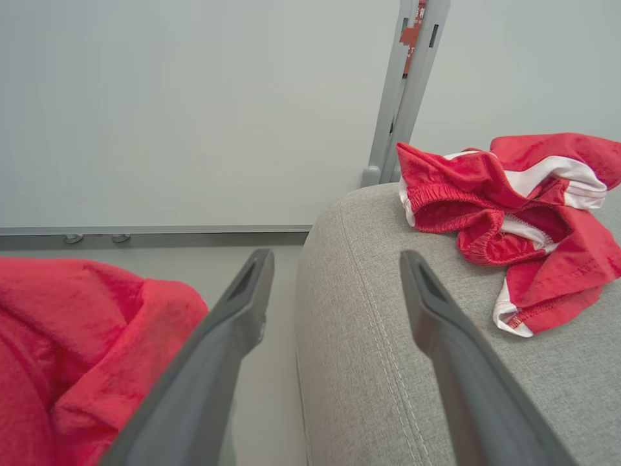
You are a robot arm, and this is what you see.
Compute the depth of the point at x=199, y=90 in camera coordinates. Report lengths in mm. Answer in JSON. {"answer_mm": 542}
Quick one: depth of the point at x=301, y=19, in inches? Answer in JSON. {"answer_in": 19.4}
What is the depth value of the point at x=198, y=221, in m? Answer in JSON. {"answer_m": 0.711}
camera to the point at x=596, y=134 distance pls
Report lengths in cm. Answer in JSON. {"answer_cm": 66.8}
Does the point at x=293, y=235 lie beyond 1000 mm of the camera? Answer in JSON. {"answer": false}
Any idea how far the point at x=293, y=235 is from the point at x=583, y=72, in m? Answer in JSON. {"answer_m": 0.714}
